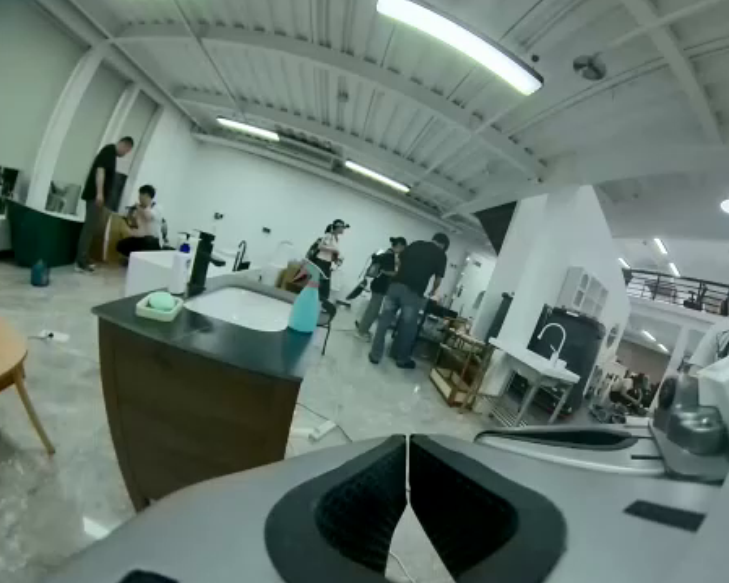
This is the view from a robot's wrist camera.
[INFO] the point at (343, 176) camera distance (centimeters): 477.7
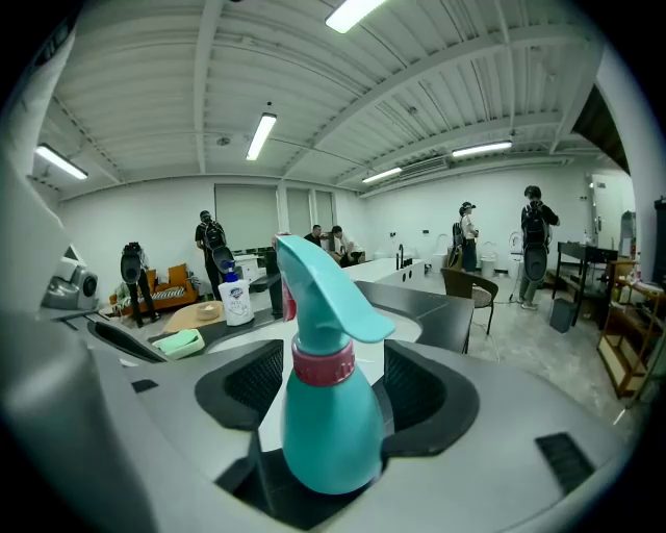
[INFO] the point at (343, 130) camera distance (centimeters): 224.2
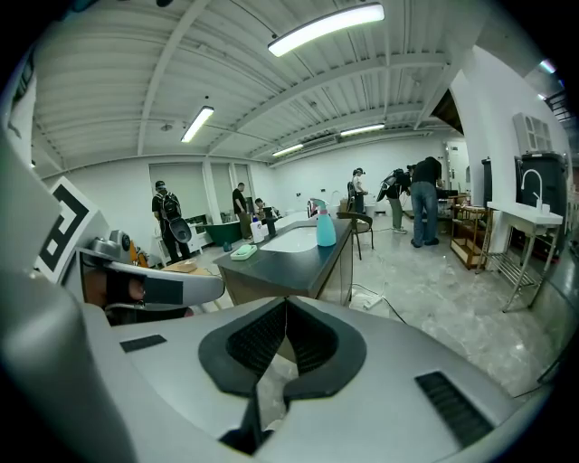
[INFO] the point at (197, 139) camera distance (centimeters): 268.2
